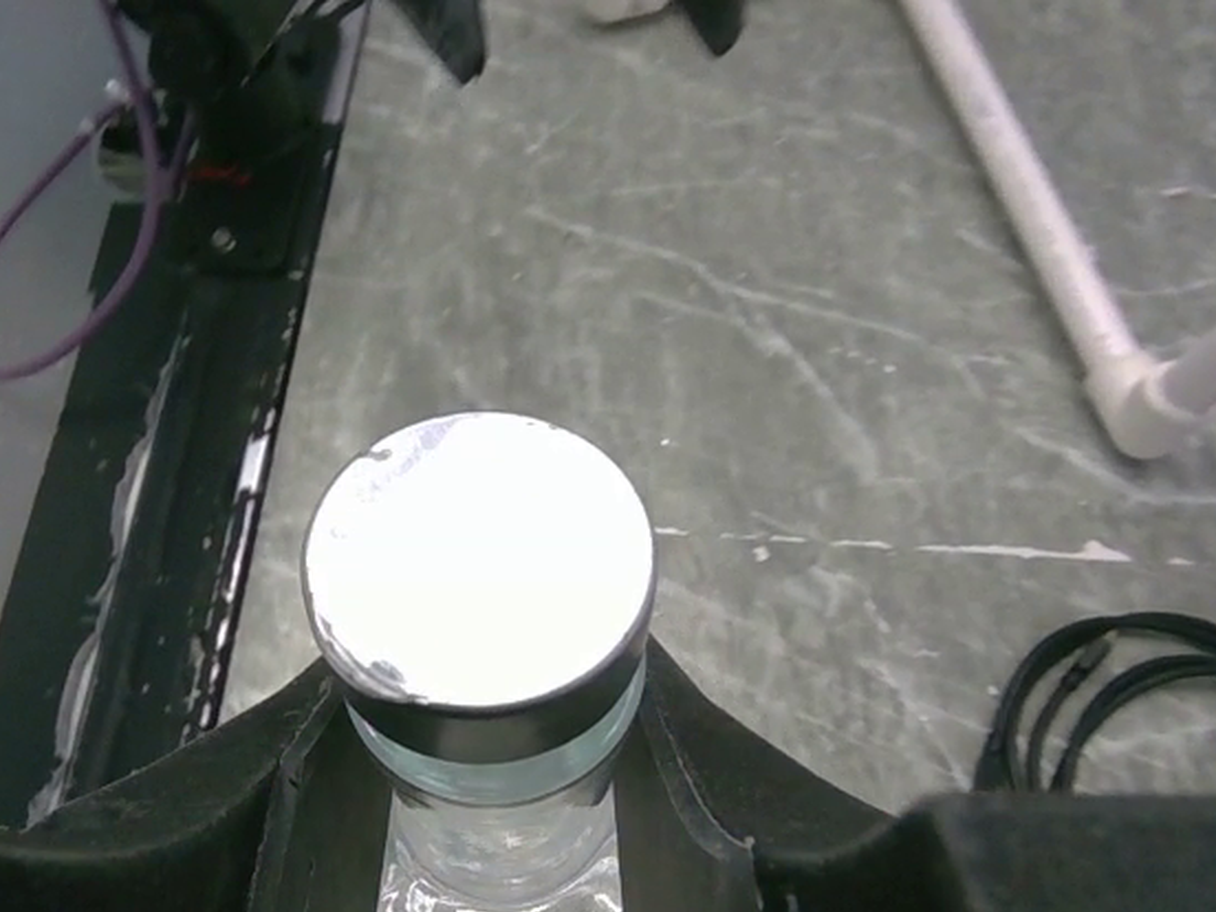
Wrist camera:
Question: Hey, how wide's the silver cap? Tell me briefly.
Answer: About 3.2 centimetres, judging by the image.

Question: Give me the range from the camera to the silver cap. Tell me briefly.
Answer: Approximately 8.7 centimetres.

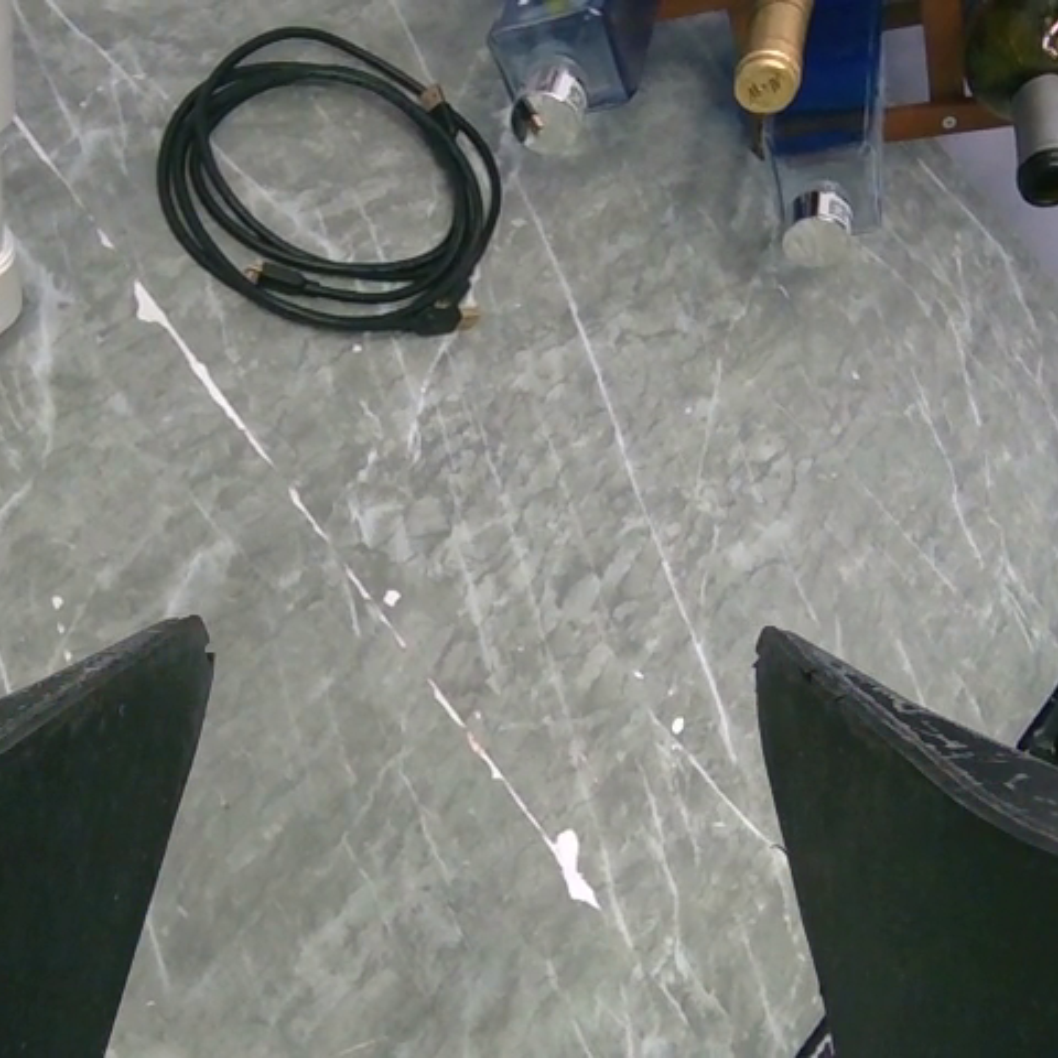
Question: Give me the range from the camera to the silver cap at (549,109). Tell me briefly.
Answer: Approximately 44.0 centimetres.

